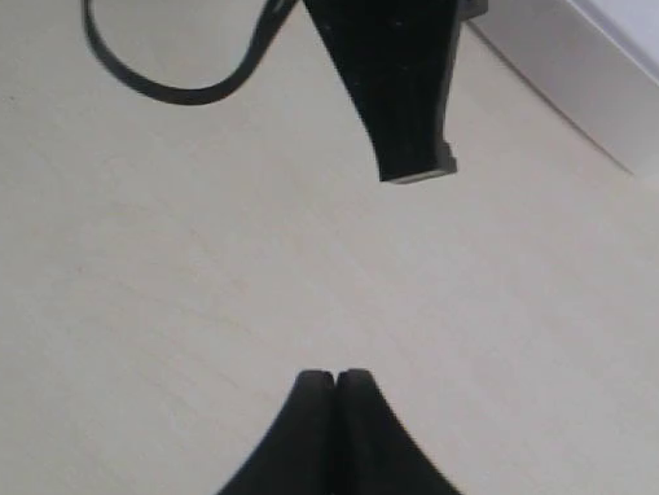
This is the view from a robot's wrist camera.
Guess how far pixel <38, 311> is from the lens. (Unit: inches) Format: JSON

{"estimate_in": 9.8}

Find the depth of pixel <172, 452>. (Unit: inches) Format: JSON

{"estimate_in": 9.5}

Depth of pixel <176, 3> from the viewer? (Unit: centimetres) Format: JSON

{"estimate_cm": 32.2}

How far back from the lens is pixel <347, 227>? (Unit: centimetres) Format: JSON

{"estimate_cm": 29.7}

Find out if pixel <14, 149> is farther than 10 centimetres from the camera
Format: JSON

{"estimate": true}

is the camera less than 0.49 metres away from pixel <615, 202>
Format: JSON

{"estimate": true}

